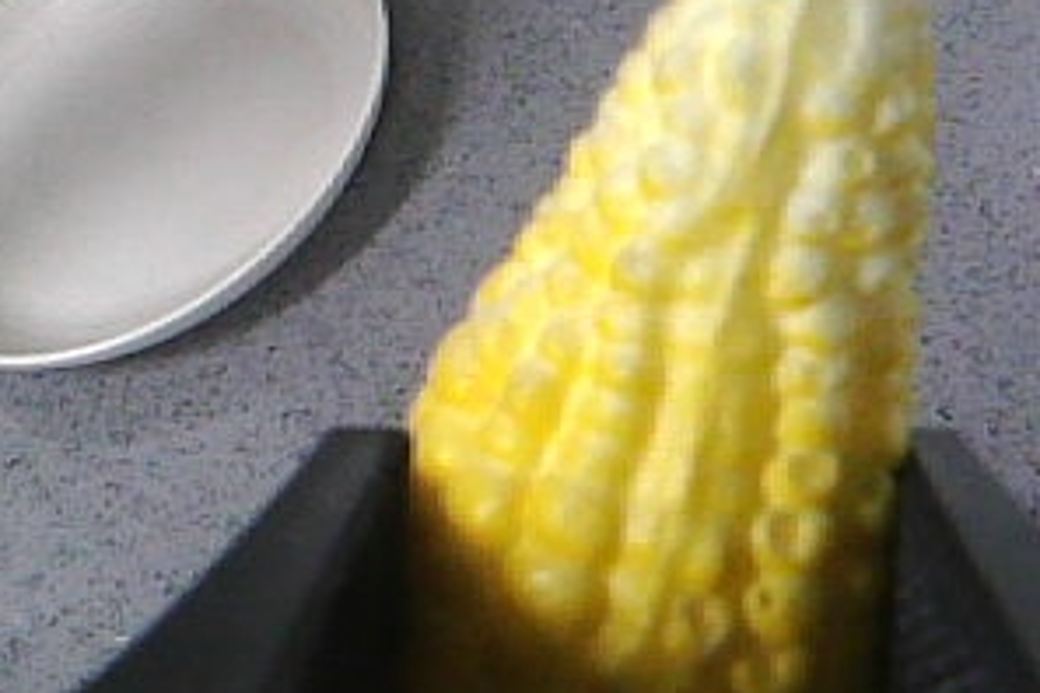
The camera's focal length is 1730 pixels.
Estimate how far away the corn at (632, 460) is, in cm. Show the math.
True size ≈ 2.9 cm
Edges: (415, 448), (887, 476)
Size in pixels = √((887 - 415)² + (476 - 448)²) = 473 px
Distance from the camera = focal length · true size / size in pixels = 1730 · 2.9 / 473 = 10.6 cm
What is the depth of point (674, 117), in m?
0.11
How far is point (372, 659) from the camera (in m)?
0.10
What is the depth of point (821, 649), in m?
0.10
